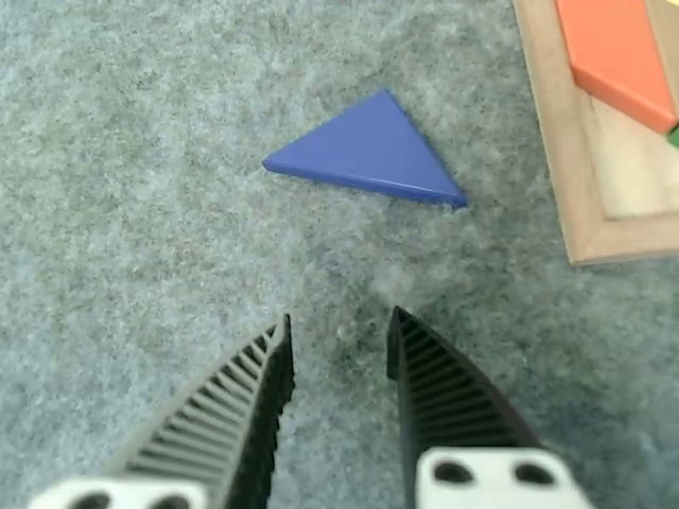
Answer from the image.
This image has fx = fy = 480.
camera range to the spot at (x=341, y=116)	6.6 inches
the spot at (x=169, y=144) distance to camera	7.3 inches
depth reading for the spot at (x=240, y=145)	7.0 inches
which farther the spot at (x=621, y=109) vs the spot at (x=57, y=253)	the spot at (x=57, y=253)
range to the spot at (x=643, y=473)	5.4 inches
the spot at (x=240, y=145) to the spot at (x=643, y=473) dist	6.5 inches
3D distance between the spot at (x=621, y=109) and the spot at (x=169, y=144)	6.2 inches
